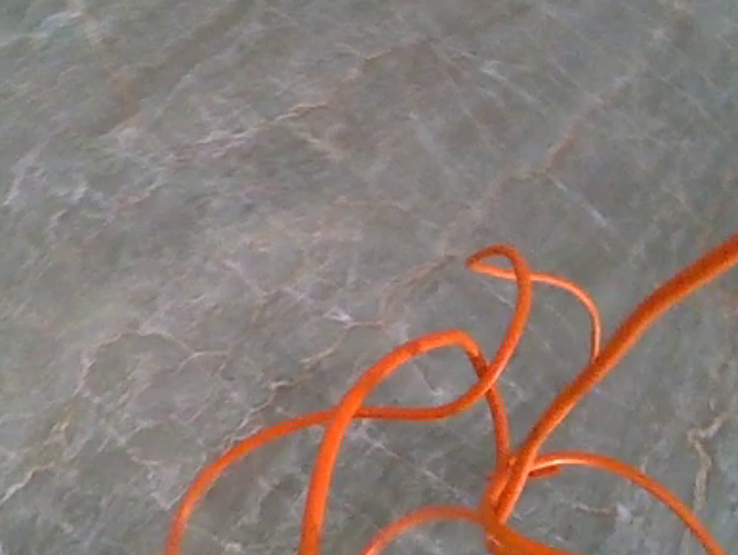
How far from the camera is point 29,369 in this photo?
15.7 centimetres

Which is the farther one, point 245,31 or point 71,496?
point 245,31

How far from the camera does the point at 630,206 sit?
238 mm

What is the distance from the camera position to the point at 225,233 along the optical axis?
18.6 centimetres

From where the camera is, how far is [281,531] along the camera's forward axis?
16.6cm

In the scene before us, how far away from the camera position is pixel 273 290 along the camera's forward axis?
0.607ft

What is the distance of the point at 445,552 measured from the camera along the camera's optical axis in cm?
17.9

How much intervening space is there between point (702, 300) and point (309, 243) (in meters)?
0.124

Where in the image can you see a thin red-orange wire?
(531, 506)

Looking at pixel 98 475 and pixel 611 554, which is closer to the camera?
pixel 98 475

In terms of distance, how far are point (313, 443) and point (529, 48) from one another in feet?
0.472

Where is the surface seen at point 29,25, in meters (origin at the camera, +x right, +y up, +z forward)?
(-0.085, 0.063, 0.184)

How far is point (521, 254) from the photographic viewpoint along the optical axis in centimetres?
21.7

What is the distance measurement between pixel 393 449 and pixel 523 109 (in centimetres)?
11.3

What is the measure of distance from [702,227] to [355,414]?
0.442ft

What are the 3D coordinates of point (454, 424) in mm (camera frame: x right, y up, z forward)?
(21, -37, 191)

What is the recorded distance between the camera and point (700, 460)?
0.216m

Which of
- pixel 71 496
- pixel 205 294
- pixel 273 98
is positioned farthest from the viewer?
pixel 273 98
